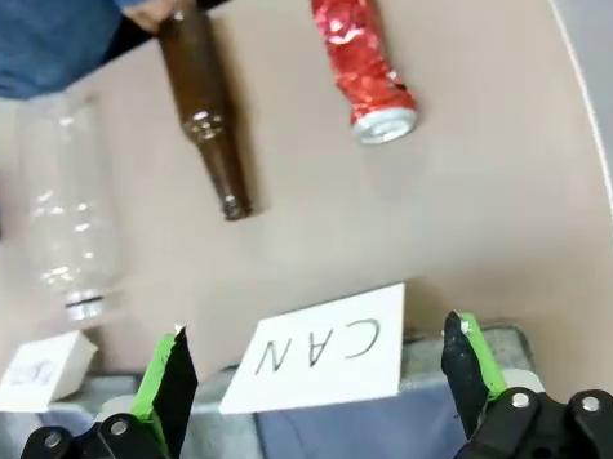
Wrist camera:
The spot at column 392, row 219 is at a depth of 375 mm.
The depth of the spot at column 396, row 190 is 376 mm.
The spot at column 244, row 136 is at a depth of 437 mm.
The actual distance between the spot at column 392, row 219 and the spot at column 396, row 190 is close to 24 mm.
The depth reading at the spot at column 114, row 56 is 550 mm.
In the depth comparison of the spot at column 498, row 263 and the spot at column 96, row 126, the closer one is the spot at column 498, row 263.
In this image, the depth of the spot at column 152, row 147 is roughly 493 mm.
